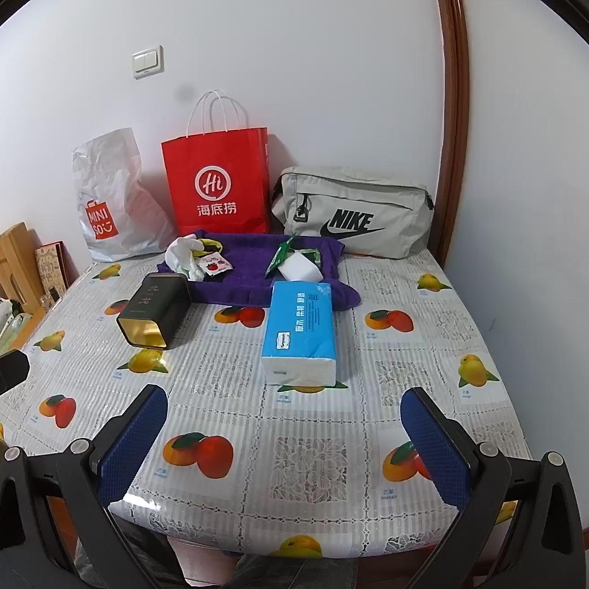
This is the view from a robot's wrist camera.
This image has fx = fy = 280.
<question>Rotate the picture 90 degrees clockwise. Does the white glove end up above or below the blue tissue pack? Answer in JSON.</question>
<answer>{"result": "above"}</answer>
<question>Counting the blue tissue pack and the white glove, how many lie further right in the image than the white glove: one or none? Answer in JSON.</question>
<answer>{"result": "one"}</answer>
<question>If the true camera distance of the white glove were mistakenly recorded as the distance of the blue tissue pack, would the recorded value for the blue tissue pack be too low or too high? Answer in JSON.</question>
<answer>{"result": "too high"}</answer>
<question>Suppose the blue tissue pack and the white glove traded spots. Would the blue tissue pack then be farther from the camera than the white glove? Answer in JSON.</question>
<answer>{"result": "yes"}</answer>
